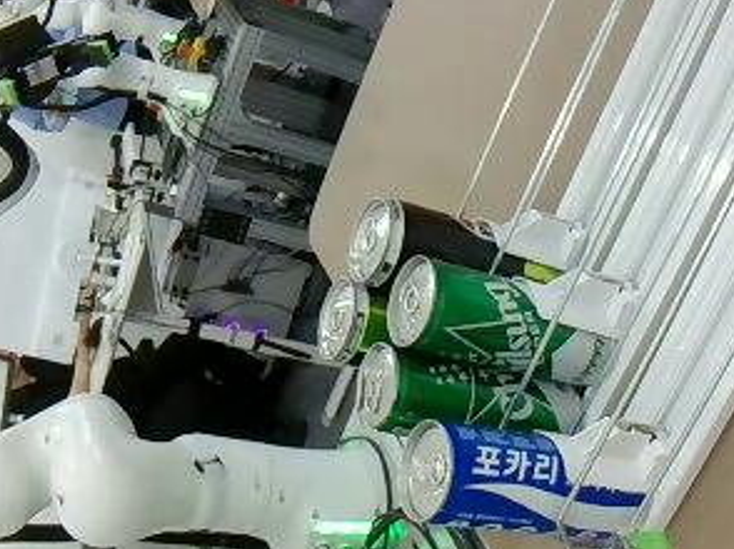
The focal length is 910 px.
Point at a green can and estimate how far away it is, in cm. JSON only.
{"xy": [455, 315], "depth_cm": 48.5}
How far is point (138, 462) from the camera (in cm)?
90.8
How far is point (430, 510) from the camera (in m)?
0.437
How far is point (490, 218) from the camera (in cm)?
72.4
